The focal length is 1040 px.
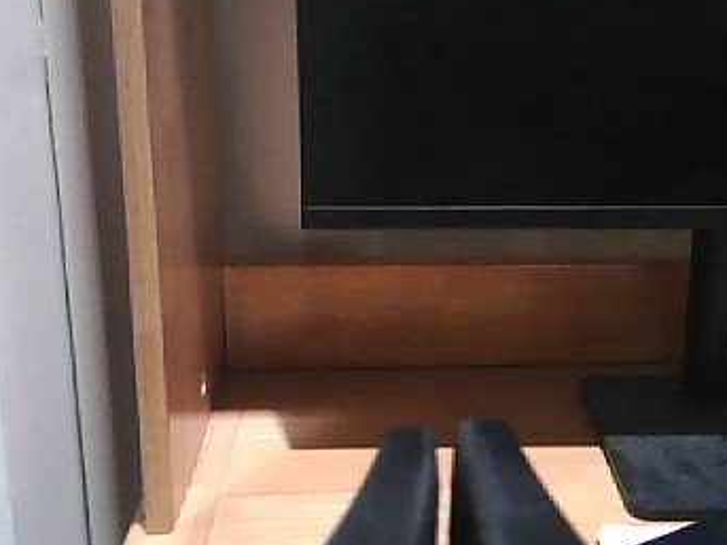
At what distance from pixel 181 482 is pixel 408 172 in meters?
0.214

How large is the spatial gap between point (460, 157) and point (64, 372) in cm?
27.1

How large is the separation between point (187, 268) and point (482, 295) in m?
0.242

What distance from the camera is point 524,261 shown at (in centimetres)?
76.3

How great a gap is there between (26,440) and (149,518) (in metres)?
0.079

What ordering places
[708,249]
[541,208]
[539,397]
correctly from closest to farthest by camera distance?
[541,208]
[708,249]
[539,397]

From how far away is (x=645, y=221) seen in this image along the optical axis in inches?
22.67

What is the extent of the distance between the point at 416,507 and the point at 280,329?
2.265ft

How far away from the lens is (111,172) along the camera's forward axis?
25.78 inches

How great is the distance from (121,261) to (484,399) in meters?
0.262

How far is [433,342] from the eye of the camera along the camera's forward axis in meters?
0.784

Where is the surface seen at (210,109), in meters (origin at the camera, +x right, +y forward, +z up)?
(-0.101, 0.700, 0.108)

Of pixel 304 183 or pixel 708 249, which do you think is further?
pixel 708 249

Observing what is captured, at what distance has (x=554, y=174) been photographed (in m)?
0.571

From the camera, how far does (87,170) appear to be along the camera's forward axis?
25.80 inches

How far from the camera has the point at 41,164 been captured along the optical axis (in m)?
0.600

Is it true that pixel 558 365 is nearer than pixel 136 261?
No

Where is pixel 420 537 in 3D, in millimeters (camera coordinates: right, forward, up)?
(5, 91, -23)

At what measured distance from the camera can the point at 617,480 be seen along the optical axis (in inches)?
24.33

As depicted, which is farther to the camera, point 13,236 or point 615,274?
point 615,274

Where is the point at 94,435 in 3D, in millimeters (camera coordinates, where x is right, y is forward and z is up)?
(-172, 696, -105)

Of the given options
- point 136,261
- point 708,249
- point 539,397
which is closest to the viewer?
point 136,261

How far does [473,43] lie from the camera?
55.5cm
